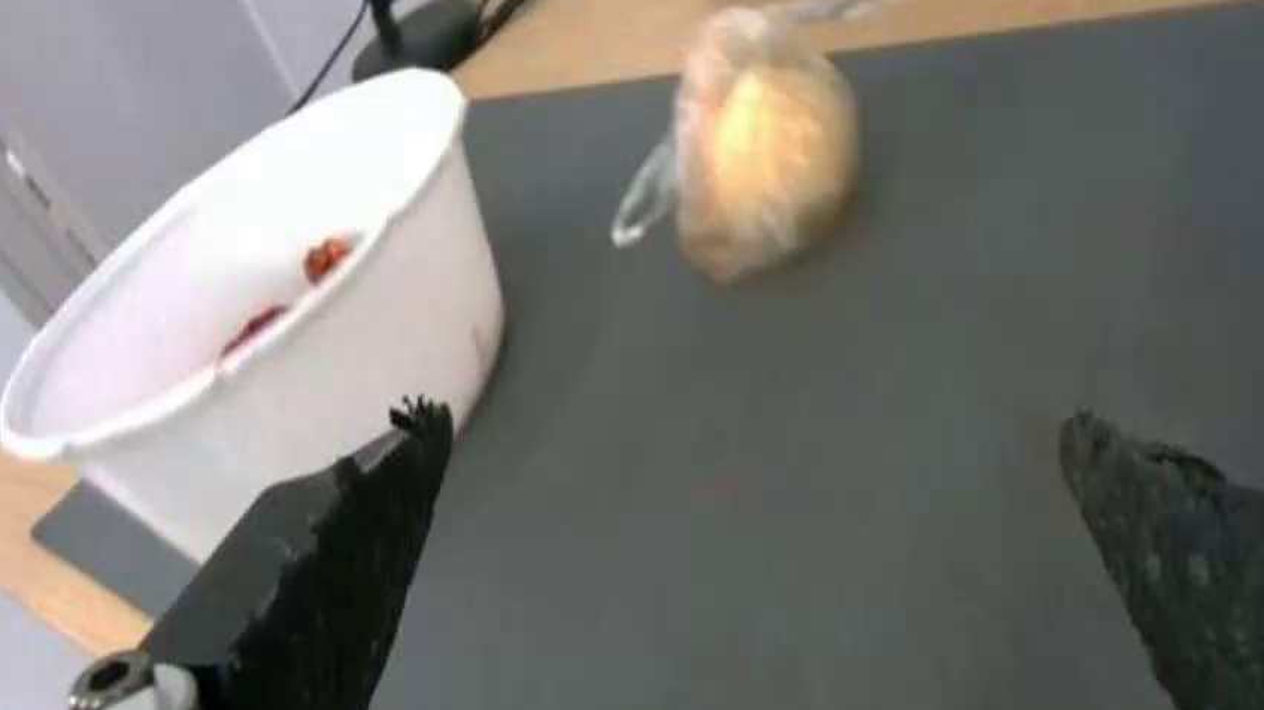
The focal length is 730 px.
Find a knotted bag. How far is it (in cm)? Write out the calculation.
Pixel: (758, 161)
Edges: (682, 73), (859, 150)
Size in the image = √((859 − 682)² + (150 − 73)²) = 193 px
Actual size ≈ 8.9 cm
Depth = focal length × actual size / size in the image = 730 × 8.9 / 193 = 33.7 cm
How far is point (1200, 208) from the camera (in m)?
0.29
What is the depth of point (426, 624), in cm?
30.3
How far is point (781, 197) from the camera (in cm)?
33.7
